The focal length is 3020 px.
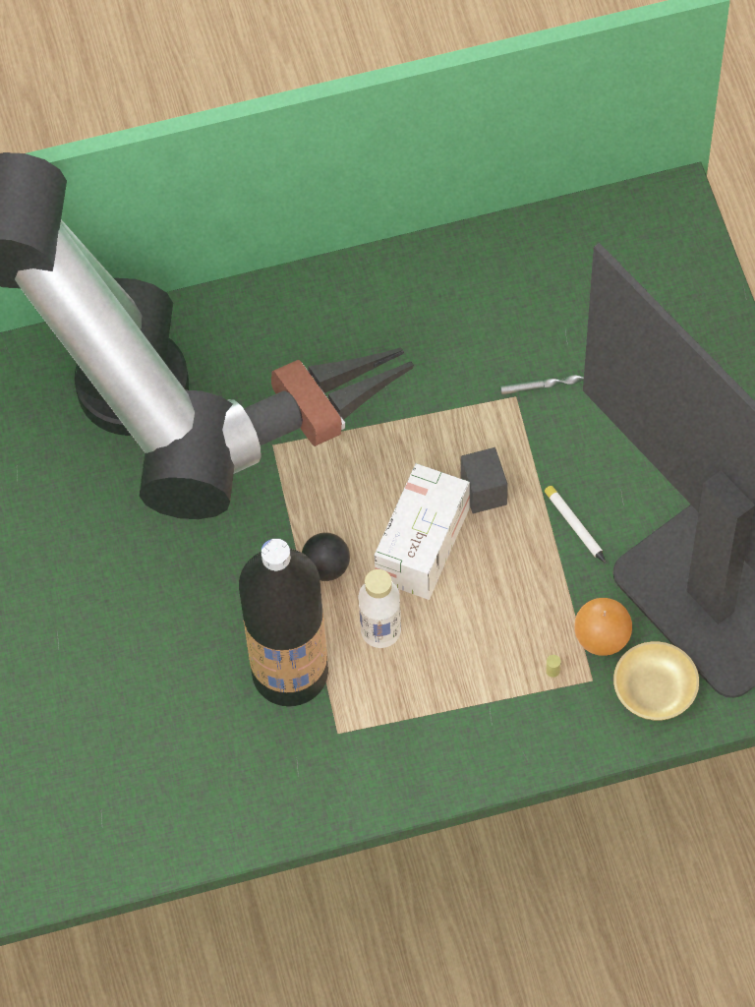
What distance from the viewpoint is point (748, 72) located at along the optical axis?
4723mm

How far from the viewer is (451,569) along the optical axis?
351.9 centimetres

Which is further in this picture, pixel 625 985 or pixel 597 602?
pixel 625 985

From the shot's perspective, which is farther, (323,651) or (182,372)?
(182,372)

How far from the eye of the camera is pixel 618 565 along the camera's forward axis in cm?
350.5

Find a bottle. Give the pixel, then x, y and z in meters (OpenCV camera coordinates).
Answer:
[284,624], at (-0.100, 0.131, 3.249)

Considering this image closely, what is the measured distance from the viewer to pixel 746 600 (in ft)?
11.421

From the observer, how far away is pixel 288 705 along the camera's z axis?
135.52 inches

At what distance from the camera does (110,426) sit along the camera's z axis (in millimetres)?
3594

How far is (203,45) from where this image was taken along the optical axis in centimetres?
477.0

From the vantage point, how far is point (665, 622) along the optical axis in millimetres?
3471

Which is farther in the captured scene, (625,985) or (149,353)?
(625,985)

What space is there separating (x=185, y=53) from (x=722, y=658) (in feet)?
5.684

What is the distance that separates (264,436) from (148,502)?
15.2 cm

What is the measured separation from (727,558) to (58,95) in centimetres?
180.9

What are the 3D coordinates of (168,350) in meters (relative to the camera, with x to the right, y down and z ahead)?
(-0.251, -0.183, 3.622)

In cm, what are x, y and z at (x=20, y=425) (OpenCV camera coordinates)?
(-42.8, -9.4, 362.0)

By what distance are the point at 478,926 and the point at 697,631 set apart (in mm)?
796
